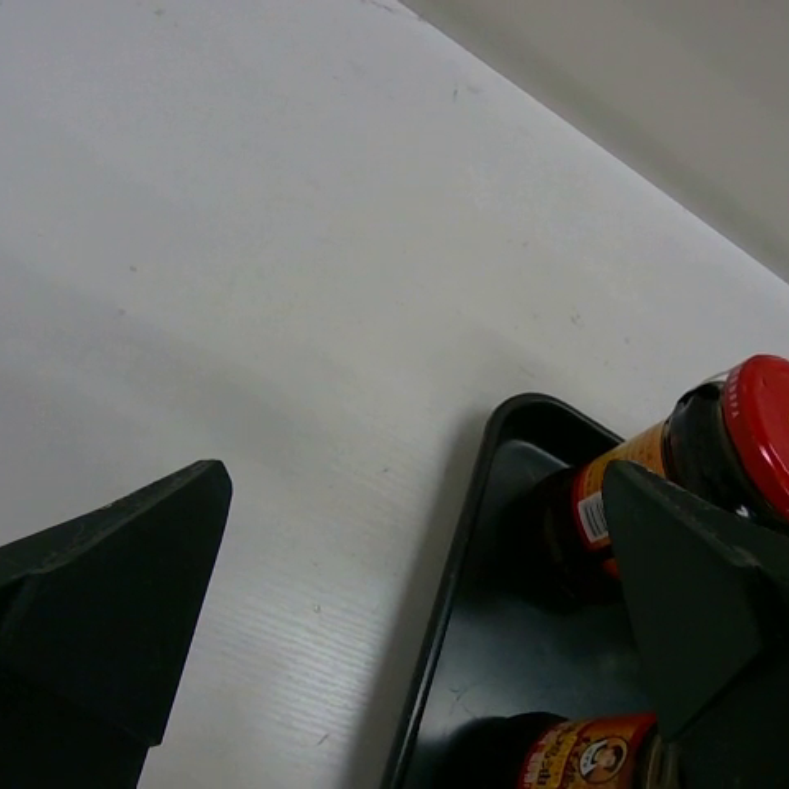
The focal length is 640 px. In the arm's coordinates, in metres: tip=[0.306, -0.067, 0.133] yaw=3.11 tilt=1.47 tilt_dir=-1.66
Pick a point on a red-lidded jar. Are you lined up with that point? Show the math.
Red-lidded jar: pixel (758, 439)
Spot straight below the gripper: (259, 602)
Error right in the picture ≈ 0.115 m
Error up in the picture ≈ 0.034 m
Picture right, in the arm's axes = (cos(yaw), sin(yaw)) = (cos(3.11), sin(3.11)) = (-1.000, 0.032)
Picture up, in the arm's axes = (-sin(yaw), cos(yaw)) = (-0.032, -1.000)
Move = error right × picture right + error up × picture up = 0.115 × (-1.000, 0.032) + 0.034 × (-0.032, -1.000) = (-0.116, -0.030) m
Goal = tip + move = (0.306, -0.067) + (-0.116, -0.030) = (0.190, -0.097) m
Length of the move = √((-0.116)² + (-0.030)²) = 0.120 m
Lined up (within 0.02 m)? 0.120 ≥ 0.02, so no
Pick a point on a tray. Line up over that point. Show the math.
Tray: pixel (498, 656)
Spot straight below the gripper: (259, 602)
Error right in the picture ≈ 0.105 m
Error up in the picture ≈ -0.010 m
Picture right, in the arm's axes = (cos(yaw), sin(yaw)) = (cos(3.11), sin(3.11)) = (-1.000, 0.032)
Picture up, in the arm's axes = (-sin(yaw), cos(yaw)) = (-0.032, -1.000)
Move = error right × picture right + error up × picture up = 0.105 × (-1.000, 0.032) + (-0.010) × (-0.032, -1.000) = (-0.105, 0.013) m
Goal = tip + move = (0.306, -0.067) + (-0.105, 0.013) = (0.201, -0.054) m
Length of the move = √((-0.105)² + 0.013²) = 0.106 m
Already lined up (within 0.02 m)? 0.106 ≥ 0.02, so no
